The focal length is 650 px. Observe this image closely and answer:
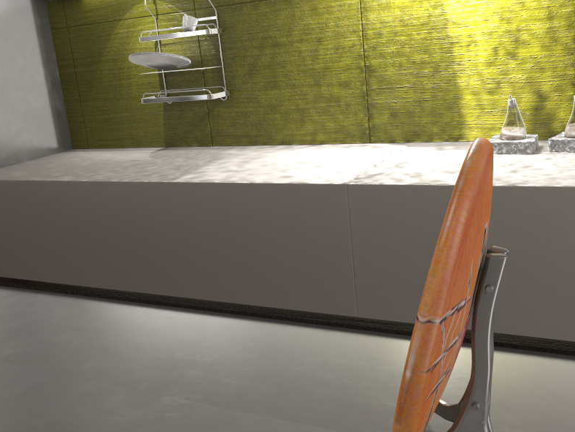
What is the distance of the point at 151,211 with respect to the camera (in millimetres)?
1594

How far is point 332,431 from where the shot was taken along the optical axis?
1.43 ft

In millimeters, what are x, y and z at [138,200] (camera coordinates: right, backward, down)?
(-370, -1603, -38)

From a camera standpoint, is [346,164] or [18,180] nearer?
[346,164]

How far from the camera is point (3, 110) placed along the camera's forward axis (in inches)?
80.1

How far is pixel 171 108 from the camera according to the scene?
6.72 ft

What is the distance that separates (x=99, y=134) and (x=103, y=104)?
4.2 inches

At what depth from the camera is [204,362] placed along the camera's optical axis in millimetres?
547

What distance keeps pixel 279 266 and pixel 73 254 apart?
0.64 m

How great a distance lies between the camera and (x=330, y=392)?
48 centimetres

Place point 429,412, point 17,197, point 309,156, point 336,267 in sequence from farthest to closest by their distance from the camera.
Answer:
point 17,197 > point 309,156 > point 336,267 > point 429,412

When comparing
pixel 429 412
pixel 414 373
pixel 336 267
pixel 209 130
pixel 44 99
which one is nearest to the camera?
pixel 414 373

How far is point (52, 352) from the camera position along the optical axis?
596 millimetres

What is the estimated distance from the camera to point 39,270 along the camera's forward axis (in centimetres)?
185

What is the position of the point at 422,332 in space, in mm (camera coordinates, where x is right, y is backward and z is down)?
(60, -288, 51)

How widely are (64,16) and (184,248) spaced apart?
106 centimetres

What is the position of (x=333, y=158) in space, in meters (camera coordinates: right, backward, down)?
(0.12, -1.61, -0.14)

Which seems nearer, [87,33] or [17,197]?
[17,197]

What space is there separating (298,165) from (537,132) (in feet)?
1.93

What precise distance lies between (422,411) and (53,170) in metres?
1.75

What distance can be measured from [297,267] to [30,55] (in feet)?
4.17

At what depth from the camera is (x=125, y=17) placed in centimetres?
203

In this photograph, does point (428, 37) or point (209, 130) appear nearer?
point (428, 37)
